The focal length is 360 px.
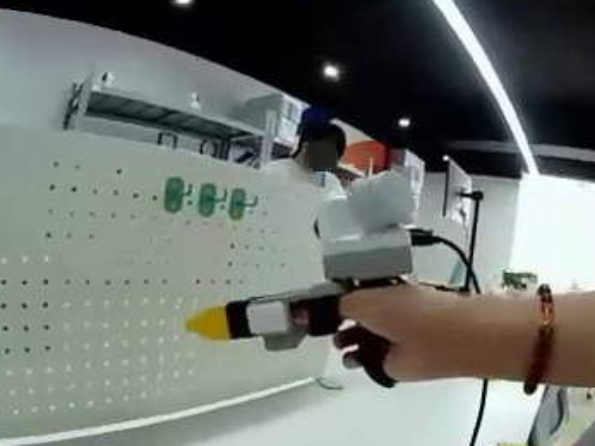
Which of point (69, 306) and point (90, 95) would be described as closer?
point (69, 306)

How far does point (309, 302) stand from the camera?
0.807 feet

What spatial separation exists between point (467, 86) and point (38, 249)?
4229 mm

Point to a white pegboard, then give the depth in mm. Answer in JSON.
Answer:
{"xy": [76, 295], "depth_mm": 351}

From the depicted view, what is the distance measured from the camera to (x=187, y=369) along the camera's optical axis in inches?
18.29

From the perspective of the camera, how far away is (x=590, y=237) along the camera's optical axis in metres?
4.06

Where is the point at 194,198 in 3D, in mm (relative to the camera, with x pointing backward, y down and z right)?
(-460, -35, -133)

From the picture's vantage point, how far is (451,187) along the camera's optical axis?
205.8cm

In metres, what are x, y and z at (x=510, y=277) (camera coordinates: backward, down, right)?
(-3.518, 0.510, 2.375)

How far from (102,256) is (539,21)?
3232 millimetres

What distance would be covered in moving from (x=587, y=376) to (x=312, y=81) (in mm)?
4256

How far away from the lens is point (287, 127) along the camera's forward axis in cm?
320.6

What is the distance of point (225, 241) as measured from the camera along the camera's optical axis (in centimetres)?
50.1

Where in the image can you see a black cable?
(482, 402)

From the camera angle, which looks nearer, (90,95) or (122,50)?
(90,95)

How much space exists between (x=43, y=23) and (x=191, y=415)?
3.03m

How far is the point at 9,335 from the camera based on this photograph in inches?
11.38

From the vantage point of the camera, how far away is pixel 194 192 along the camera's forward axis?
0.46 m

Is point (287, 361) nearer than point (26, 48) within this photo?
Yes
